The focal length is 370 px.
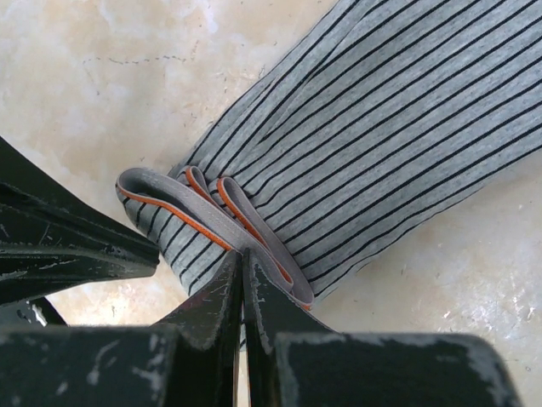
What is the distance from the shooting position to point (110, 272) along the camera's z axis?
0.473ft

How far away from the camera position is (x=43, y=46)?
214 mm

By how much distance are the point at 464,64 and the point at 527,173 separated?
0.04m

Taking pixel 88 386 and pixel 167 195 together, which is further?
pixel 167 195

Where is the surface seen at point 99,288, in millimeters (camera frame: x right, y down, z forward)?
(-95, 47, 199)

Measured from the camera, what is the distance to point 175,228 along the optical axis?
0.16 meters

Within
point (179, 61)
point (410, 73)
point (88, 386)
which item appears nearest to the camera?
point (88, 386)

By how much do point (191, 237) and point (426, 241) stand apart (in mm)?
95

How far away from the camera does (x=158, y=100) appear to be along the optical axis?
0.609 feet

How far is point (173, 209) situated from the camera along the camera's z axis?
15.3cm

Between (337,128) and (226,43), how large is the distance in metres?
0.07

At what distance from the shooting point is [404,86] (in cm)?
13.9

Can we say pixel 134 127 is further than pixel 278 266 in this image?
Yes

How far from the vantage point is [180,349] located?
0.124 ft

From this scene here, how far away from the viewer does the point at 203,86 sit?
0.18 metres

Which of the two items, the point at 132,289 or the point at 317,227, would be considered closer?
the point at 317,227

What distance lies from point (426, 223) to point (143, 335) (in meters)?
0.13

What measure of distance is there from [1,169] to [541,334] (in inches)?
7.27

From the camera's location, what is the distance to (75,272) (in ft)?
0.45

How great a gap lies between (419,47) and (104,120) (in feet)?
0.52

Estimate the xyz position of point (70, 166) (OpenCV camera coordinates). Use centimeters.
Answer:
(-11.6, -2.1, 20.6)

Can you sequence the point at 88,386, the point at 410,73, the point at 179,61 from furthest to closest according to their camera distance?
the point at 179,61 > the point at 410,73 > the point at 88,386

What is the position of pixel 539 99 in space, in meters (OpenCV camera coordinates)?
(0.090, -0.035, 0.127)
